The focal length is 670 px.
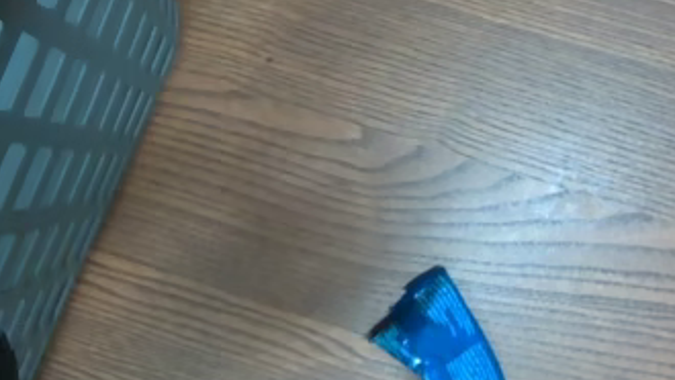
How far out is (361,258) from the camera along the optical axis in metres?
0.42

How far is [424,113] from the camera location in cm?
41.9

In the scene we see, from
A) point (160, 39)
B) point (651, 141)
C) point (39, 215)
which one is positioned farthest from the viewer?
point (651, 141)

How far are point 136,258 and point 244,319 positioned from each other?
0.257ft

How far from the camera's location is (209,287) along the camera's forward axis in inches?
16.62

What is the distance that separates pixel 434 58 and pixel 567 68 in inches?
3.35

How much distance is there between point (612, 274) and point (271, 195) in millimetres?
218

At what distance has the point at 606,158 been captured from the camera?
0.41 m

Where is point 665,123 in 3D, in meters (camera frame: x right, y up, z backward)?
(0.208, 0.042, -0.412)

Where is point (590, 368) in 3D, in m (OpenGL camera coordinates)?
(0.154, -0.109, -0.410)

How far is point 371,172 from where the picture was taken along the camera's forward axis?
419 millimetres

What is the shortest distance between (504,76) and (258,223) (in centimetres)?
18.1

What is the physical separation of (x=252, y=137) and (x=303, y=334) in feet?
0.41

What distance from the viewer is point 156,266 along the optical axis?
0.42 m

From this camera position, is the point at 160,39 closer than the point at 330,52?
Yes

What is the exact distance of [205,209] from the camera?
0.42 m

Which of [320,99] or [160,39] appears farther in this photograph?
[320,99]

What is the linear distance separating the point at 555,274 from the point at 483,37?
15.6 cm

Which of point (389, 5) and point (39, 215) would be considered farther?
point (389, 5)

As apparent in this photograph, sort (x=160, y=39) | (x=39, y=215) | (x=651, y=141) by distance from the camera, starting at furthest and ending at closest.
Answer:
(x=651, y=141), (x=160, y=39), (x=39, y=215)

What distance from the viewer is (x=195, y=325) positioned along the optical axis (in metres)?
0.42

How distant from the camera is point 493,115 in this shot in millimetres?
417

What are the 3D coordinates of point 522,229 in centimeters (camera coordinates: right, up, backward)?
(11.5, -2.4, -41.4)
